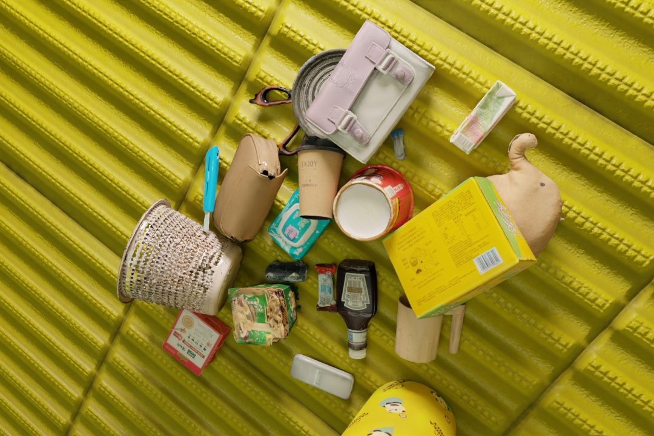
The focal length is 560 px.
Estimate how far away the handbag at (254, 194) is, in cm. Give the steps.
Edge pixels: (271, 139), (228, 238)
Real size across the line of sight ≈ 20.7 cm
Size in pixels = √((271 - 228)² + (238 - 139)²) = 108 px
Distance = focal length · real size / size in pixels = 560 · 20.7 / 108 = 107.3 cm
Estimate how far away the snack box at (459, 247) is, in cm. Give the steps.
Edge pixels: (398, 279), (510, 216)
Real size across the line of sight ≈ 21.3 cm
Size in pixels = √((510 - 398)² + (279 - 216)²) = 129 px
Distance = focal length · real size / size in pixels = 560 · 21.3 / 129 = 92.5 cm
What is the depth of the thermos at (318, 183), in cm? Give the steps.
Edge pixels: (323, 139), (308, 218)
Real size across the line of sight ≈ 14.8 cm
Size in pixels = √((323 - 308)² + (218 - 139)²) = 80 px
Distance = focal length · real size / size in pixels = 560 · 14.8 / 80 = 103.6 cm
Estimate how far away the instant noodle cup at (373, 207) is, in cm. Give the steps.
Edge pixels: (333, 203), (414, 202)
Real size across the line of sight ≈ 14.5 cm
Size in pixels = √((414 - 333)² + (203 - 202)²) = 81 px
Distance = focal length · real size / size in pixels = 560 · 14.5 / 81 = 100.2 cm
